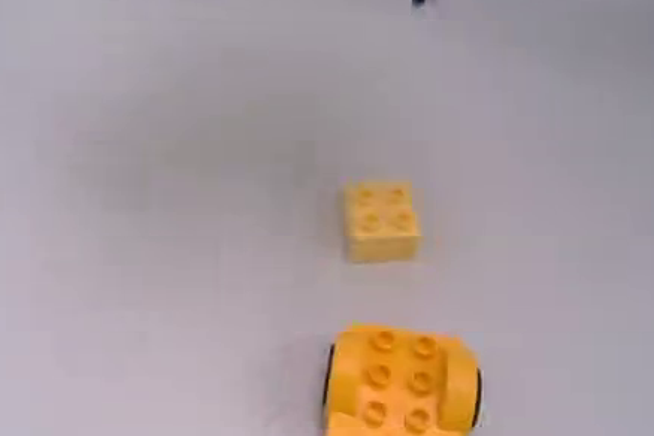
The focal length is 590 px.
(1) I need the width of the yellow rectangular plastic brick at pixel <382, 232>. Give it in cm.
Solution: 3.5 cm
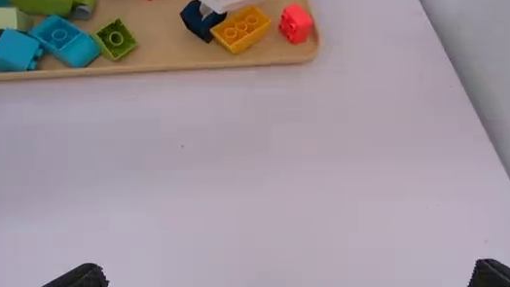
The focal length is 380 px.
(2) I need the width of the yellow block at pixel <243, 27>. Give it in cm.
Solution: 3.8 cm
